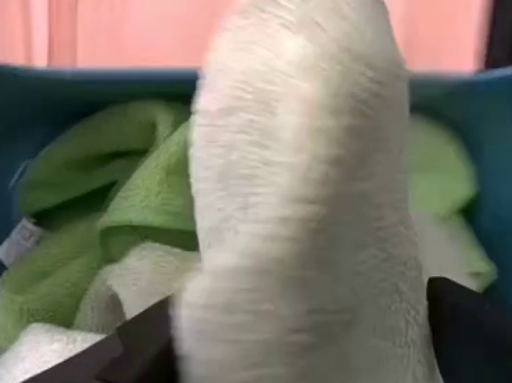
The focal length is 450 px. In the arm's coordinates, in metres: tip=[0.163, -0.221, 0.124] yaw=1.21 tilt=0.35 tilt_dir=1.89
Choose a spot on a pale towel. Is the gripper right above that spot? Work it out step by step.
Pale towel: pixel (305, 218)
Where the gripper would land: (329, 300)
Gap right in the image ≈ -0.015 m
Gap up in the image ≈ 0.024 m
Image right, in the arm's axes = (cos(yaw), sin(yaw)) = (cos(1.21), sin(1.21)) = (0.353, 0.936)
Image up, in the arm's axes = (-sin(yaw), cos(yaw)) = (-0.936, 0.353)
Move = gap right × image right + gap up × image up = -0.015 × (0.353, 0.936) + 0.024 × (-0.936, 0.353) = (-0.028, -0.006) m
New position = tip + move = (0.163, -0.221) + (-0.028, -0.006) = (0.135, -0.227) m
Distance to move = √((-0.028)² + (-0.006)²) = 0.029 m
Lined up (within 0.02 m)? 0.029 ≥ 0.02, so no
